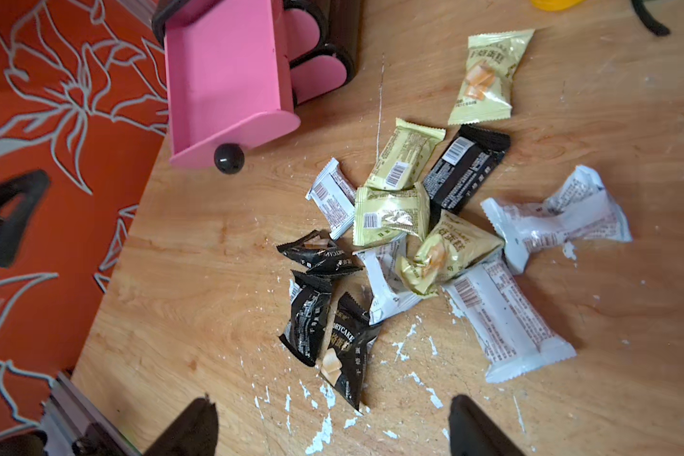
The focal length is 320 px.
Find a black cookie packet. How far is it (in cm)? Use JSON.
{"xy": [312, 251], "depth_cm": 31.9}
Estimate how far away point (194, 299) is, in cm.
45.7
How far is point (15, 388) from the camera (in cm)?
58.7
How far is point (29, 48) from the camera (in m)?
0.587
